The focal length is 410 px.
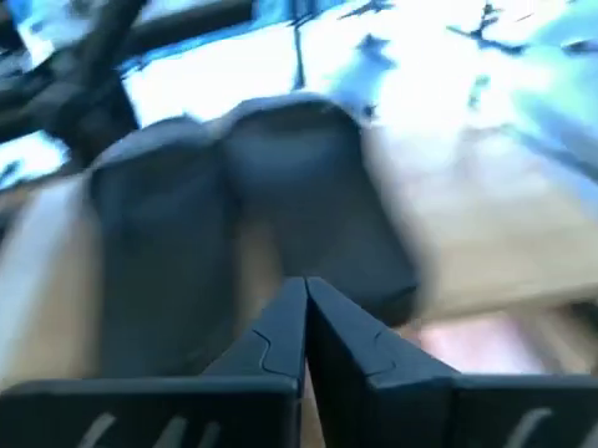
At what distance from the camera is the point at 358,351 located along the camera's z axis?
0.066 metres

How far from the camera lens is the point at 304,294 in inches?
3.60

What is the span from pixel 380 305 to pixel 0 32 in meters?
0.349

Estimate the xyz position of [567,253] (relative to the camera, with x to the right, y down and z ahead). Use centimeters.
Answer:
(14.8, 1.6, 23.5)

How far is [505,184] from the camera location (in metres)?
0.279

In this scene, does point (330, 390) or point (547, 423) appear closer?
point (547, 423)

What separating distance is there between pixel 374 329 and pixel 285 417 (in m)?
0.043

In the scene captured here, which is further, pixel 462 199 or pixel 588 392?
pixel 462 199

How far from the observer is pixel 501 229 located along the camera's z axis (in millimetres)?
251

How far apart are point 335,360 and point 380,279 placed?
0.143 m

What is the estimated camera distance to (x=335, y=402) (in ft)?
0.245

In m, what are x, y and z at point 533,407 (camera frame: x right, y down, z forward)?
(0.020, 0.016, 0.036)

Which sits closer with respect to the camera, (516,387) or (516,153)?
(516,387)

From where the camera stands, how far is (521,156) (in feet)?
0.986

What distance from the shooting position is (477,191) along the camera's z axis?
0.277 meters

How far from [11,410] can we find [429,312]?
0.685 feet

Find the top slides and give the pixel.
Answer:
(319, 189)

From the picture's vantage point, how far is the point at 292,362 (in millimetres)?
62
